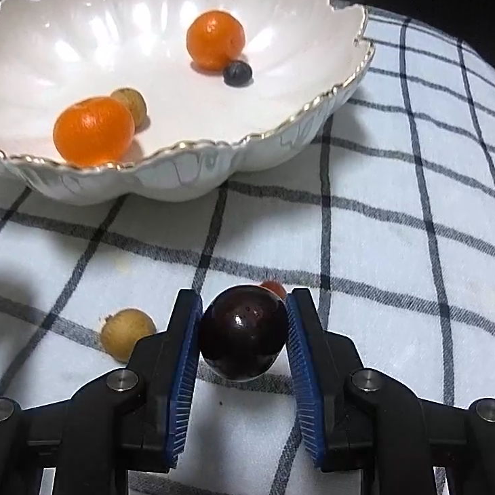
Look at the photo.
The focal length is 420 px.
If this photo were flipped top-to-bottom, on which side would the white scalloped bowl at pixel (95, 34) appear, left or right? Answer: left
Were this image turned on its side clockwise, would the small tan fruit at pixel (129, 325) be shown above or below the dark plum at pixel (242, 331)? Answer: above
If a box is put right beside the blueberry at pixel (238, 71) on its left-hand side in the picture, is it horizontally closer to the small tan fruit at pixel (129, 325) than the blueberry is? Answer: yes
Moving the small tan fruit at pixel (129, 325) and the blueberry only sideways so that one eclipses the other as seen from the camera, which gets eclipsed, the blueberry or the small tan fruit at pixel (129, 325)? Answer: the blueberry
Suppose the blueberry were placed in the small tan fruit at pixel (129, 325)'s spot. Would it appear larger in the camera image than it does now? Answer: yes
